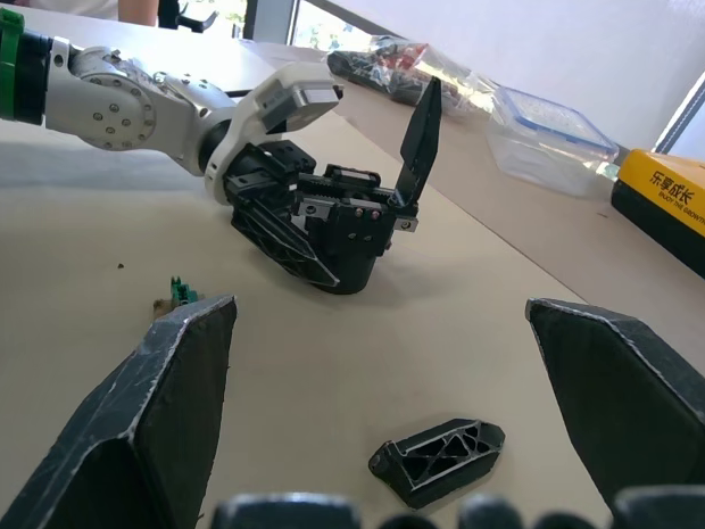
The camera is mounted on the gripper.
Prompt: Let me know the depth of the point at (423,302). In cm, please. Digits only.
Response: 30.1

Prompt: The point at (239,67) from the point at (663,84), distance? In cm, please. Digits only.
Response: 67.0

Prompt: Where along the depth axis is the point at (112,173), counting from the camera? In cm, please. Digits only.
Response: 32.8

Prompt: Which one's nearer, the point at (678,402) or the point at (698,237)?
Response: point at (678,402)

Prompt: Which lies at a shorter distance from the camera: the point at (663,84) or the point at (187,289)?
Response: point at (187,289)

